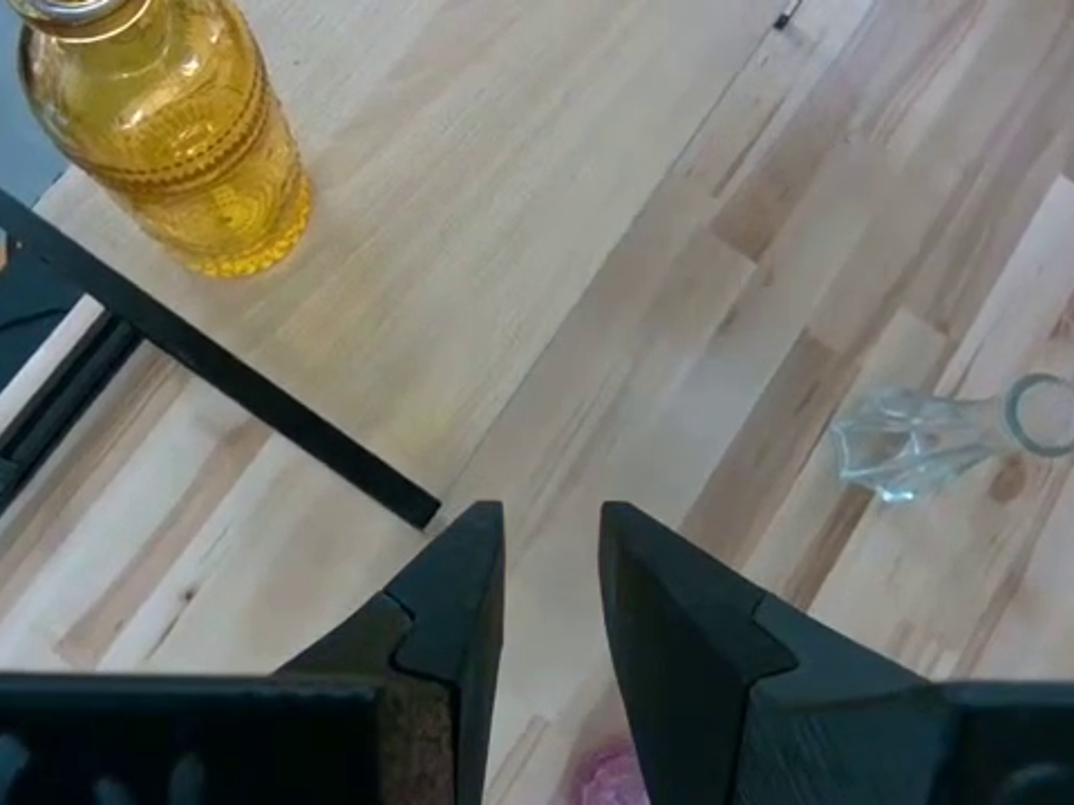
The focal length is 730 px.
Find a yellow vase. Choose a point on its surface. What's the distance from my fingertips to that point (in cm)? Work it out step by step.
Where the fingertips would meet: at (561, 535), depth ≈ 11.0 cm
Yellow vase: at (175, 124), depth ≈ 19.5 cm
Forward = object depth - fingertip depth = 19.5 - 11.0 = 8.5 cm
Right of the fingertips ≈ -9.7 cm
Down from the fingertips ≈ -9.6 cm
Distance = sqrt(forward^2 + right^2 + down^2) = sqrt(8.5^2 + (-9.7)^2 + (-9.6)^2) = 16.1 cm
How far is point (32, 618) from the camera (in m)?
0.394
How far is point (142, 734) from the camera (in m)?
0.035
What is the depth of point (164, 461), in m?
0.412
